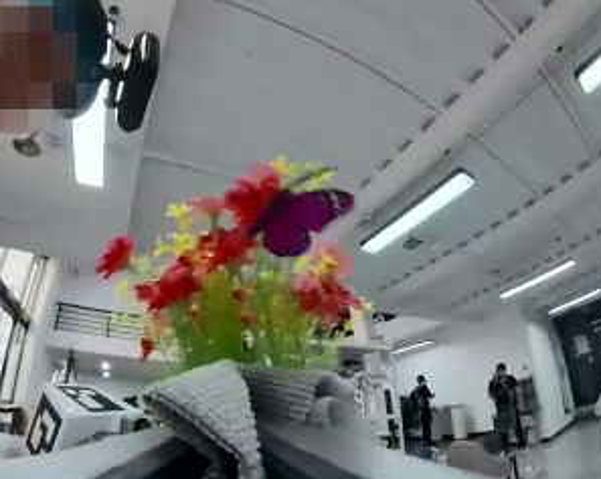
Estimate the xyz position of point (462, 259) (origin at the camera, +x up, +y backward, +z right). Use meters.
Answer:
(-0.258, -4.402, 2.374)

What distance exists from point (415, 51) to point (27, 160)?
3.12m

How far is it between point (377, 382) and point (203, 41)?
386.9 cm

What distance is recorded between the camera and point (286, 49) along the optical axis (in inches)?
68.81

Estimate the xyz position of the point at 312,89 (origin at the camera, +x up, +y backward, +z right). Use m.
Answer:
(1.011, -2.019, 0.108)

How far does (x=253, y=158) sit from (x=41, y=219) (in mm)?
2506

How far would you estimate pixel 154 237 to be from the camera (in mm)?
3234

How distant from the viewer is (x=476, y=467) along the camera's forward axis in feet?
5.76

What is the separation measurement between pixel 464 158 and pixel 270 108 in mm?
1816

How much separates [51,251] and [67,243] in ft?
0.88

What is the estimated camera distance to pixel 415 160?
2.47m

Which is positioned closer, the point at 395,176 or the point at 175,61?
the point at 175,61

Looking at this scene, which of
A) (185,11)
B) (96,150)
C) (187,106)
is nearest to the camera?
(185,11)

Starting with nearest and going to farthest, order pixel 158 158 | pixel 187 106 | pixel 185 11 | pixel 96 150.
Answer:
pixel 185 11
pixel 96 150
pixel 187 106
pixel 158 158

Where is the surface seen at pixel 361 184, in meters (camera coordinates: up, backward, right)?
(0.511, -2.921, 0.572)

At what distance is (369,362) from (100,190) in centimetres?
383.6

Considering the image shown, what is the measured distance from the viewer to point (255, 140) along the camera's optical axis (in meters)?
2.32

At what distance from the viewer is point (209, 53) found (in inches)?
66.17

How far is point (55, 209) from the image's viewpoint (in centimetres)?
256.6

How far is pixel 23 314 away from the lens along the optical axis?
16.476 feet

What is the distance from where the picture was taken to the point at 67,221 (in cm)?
274.7

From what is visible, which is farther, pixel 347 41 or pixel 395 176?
pixel 395 176

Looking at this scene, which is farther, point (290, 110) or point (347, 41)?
point (290, 110)
